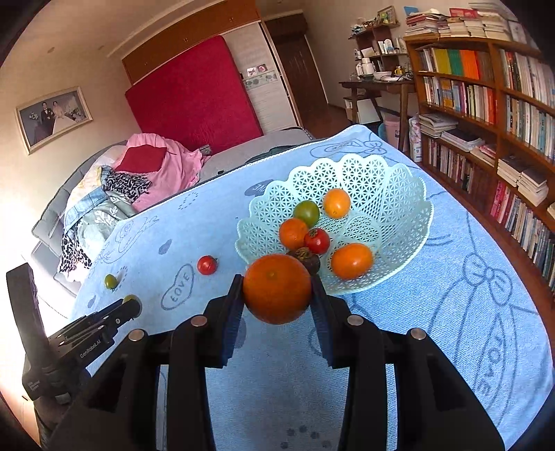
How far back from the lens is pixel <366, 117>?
Roughly 2326mm.
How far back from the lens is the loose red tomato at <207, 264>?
Roughly 274mm.
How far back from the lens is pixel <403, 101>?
Roughly 1203mm.
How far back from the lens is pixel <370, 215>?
Roughly 255mm.
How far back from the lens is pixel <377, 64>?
Roughly 1566mm.
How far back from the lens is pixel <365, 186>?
Roughly 268mm.
